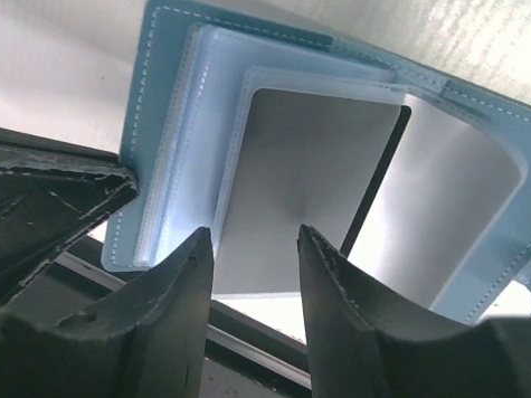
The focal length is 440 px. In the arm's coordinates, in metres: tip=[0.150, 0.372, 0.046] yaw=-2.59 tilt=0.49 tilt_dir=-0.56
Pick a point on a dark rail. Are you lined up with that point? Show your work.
Dark rail: at (236, 341)
Spot straight below the gripper: (264, 214)
Error right in the image ≈ -0.022 m
Error up in the image ≈ -0.092 m
Image right, in the arm's axes = (cos(yaw), sin(yaw)) = (cos(-2.59), sin(-2.59)) = (-0.852, -0.524)
Image up, in the arm's axes = (-sin(yaw), cos(yaw)) = (0.524, -0.852)
Move = error right × image right + error up × image up = -0.022 × (-0.852, -0.524) + (-0.092) × (0.524, -0.852) = (-0.029, 0.090) m
New position = tip + move = (0.150, 0.372) + (-0.029, 0.090) = (0.121, 0.462) m
Length of the move = √((-0.029)² + 0.090²) = 0.095 m
Lined up (within 0.02 m)? 0.095 ≥ 0.02, so no
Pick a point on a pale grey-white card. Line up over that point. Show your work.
Pale grey-white card: at (309, 172)
Spot straight below the gripper: (264, 214)
Error right in the image ≈ 0.015 m
Error up in the image ≈ 0.017 m
Image right, in the arm's axes = (cos(yaw), sin(yaw)) = (cos(-2.59), sin(-2.59)) = (-0.852, -0.524)
Image up, in the arm's axes = (-sin(yaw), cos(yaw)) = (0.524, -0.852)
Move = error right × image right + error up × image up = 0.015 × (-0.852, -0.524) + 0.017 × (0.524, -0.852) = (-0.004, -0.022) m
New position = tip + move = (0.150, 0.372) + (-0.004, -0.022) = (0.146, 0.350) m
Length of the move = √((-0.004)² + (-0.022)²) = 0.022 m
Lined up to begin with (within 0.02 m)? 0.022 ≥ 0.02, so no
